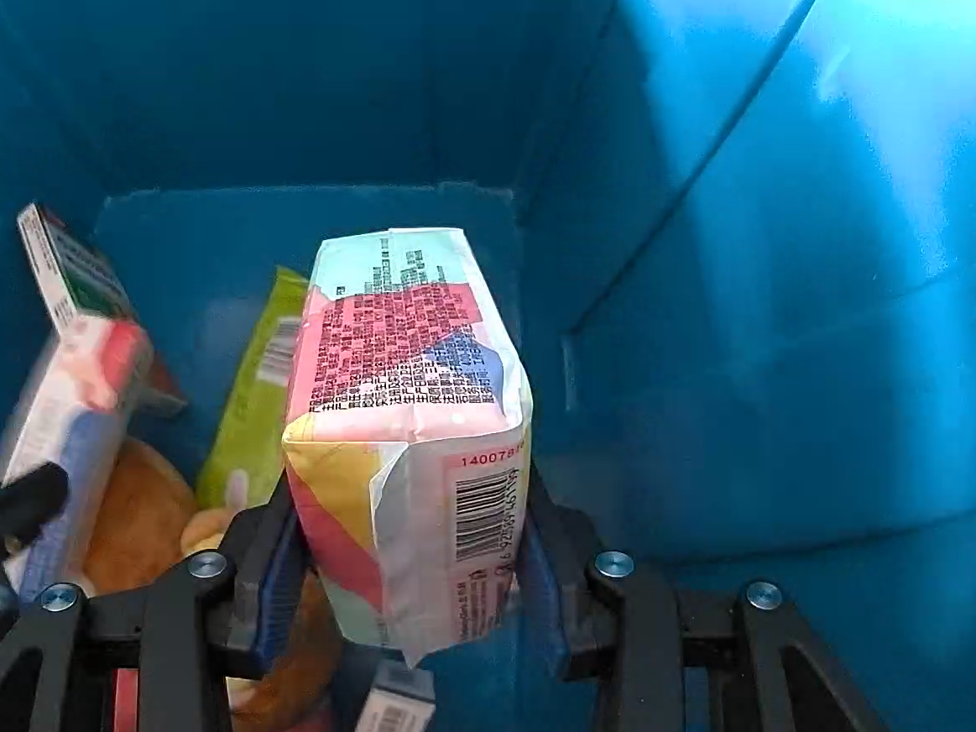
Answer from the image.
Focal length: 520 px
Is the pastel tissue pack's width under 3 inches?

yes

What is the distance between the camera and the pastel tissue pack?

3.2 inches

